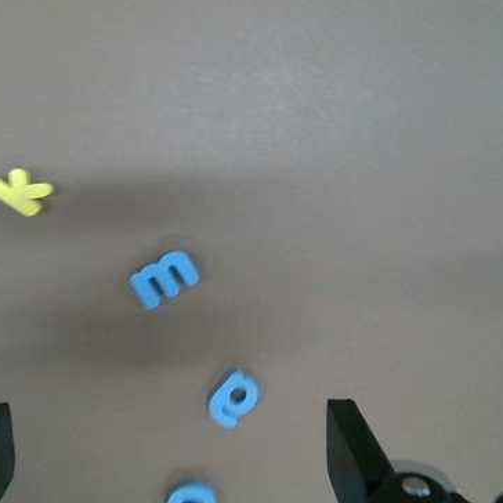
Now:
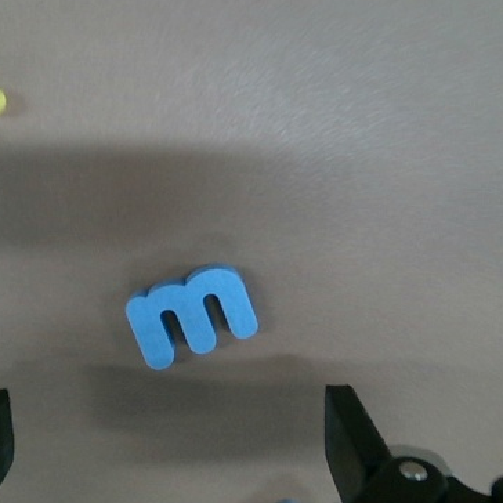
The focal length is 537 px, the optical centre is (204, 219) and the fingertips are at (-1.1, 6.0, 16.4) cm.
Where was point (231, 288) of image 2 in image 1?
[182, 260]
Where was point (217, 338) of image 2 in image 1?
[179, 288]
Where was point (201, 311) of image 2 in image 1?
[168, 275]
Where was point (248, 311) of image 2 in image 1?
[192, 271]
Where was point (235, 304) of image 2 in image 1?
[185, 268]
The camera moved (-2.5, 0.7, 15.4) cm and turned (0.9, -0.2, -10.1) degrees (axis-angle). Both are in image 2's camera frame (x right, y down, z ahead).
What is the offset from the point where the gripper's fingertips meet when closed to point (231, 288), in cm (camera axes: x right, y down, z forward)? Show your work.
In image 1: (182, 260)
Lens distortion: small
Corrected for the turn = (182, 260) rotated by (-0.9, 0.2, 10.1) degrees = (176, 264)
Parallax in x = 176 - 231 = -55 px
Pixels from centre = 176 - 204 = -28 px
Depth = (focal length * move right - pixels from centre * move ahead) / parallax = (537 * (-2.5) - (-28) * 15.4) / (-55) = (-1342.5 - (-431.2)) / (-55) = -911.3 / (-55) = 16.6 cm
Right of the camera = (x - centre x) * depth / focal length = (231 - 204) * 16.6 / 537 = 0.8 cm
Down from the camera = (y - centre y) * depth / focal length = (288 - 219) * 16.6 / 537 = 2.1 cm
From the fingertips = (right, down, depth) - fingertips = (0.8, 2.1, 16.6) - (-1.1, 6.0, 16.4) = (1.9, -3.9, 0.2) cm
Between the fingers? no
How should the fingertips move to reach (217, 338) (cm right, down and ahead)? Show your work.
In image 1: (179, 288)
Lens distortion: small
Corrected for the turn = (179, 288) rotated by (-0.9, 0.2, 10.1) degrees = (168, 291)
Parallax in x = 168 - 217 = -49 px
Pixels from centre = 168 - 204 = -36 px
Depth = (focal length * move right - pixels from centre * move ahead) / parallax = (537 * (-2.5) - (-36) * 15.4) / (-49) = (-1342.5 - (-554.4)) / (-49) = -788.1 / (-49) = 16.1 cm
Right of the camera = (x - centre x) * depth / focal length = (217 - 204) * 16.1 / 537 = 0.4 cm
Down from the camera = (y - centre y) * depth / focal length = (338 - 219) * 16.1 / 537 = 3.6 cm
From the fingertips = (right, down, depth) - fingertips = (0.4, 3.6, 16.1) - (-1.1, 6.0, 16.4) = (1.5, -2.4, -0.3) cm
Between the fingers? no
